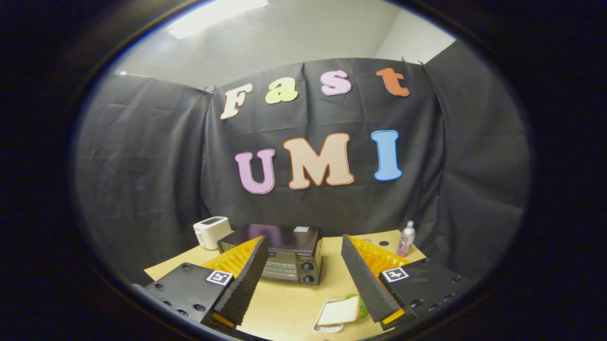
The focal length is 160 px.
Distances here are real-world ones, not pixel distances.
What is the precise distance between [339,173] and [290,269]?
600 millimetres

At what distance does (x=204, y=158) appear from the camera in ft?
3.294

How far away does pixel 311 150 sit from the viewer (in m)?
0.851

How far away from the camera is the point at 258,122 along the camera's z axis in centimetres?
92.7

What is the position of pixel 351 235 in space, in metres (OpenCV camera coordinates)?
(0.264, 0.403, 0.850)

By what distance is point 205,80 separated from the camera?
990 mm

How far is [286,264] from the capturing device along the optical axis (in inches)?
15.89

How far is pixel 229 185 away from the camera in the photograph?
1008 millimetres

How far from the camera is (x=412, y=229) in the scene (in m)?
0.476

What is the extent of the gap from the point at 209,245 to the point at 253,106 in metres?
1.039

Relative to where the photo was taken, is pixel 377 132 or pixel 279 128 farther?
pixel 279 128

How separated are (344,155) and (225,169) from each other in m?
0.808

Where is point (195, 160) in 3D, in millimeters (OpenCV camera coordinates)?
(-839, -139, 942)

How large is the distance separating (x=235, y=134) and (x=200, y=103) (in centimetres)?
53.2

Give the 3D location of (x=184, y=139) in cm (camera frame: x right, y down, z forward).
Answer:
(-89.7, -31.7, 83.3)

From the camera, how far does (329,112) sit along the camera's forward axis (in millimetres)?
819

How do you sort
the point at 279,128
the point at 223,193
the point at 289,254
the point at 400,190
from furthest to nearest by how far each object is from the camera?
1. the point at 223,193
2. the point at 279,128
3. the point at 400,190
4. the point at 289,254

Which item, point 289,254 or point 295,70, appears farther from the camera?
point 295,70

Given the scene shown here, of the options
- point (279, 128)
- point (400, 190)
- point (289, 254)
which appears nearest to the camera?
point (289, 254)

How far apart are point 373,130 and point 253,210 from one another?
94.2cm

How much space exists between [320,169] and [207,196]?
2.921 ft

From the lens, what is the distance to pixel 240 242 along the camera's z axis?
0.460 meters

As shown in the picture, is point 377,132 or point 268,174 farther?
point 268,174
